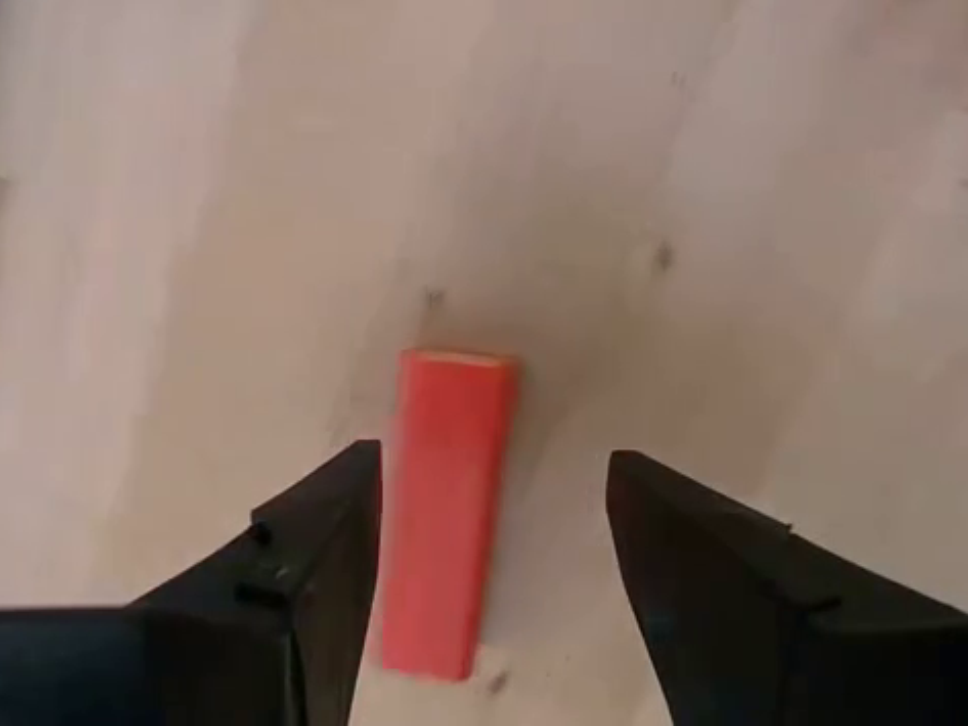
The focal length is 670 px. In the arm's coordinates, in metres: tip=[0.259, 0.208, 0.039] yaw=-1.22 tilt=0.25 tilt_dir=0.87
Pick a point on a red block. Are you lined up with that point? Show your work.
Red block: at (455, 385)
Going straight down, the gripper lands at: (522, 421)
Offset right in the image ≈ -0.013 m
Offset up in the image ≈ 0.012 m
Image right, in the arm's axes = (cos(yaw), sin(yaw)) = (cos(-1.22), sin(-1.22)) = (0.344, -0.939)
Image up, in the arm's axes = (-sin(yaw), cos(yaw)) = (0.939, 0.344)
Move = offset right × image right + offset up × image up = -0.013 × (0.344, -0.939) + 0.012 × (0.939, 0.344) = (0.007, 0.016) m
New position = tip + move = (0.259, 0.208) + (0.007, 0.016) = (0.266, 0.224) m
Length of the move = √(0.007² + 0.016²) = 0.017 m
Lined up (within 0.02 m)? 0.017 < 0.02, so yes
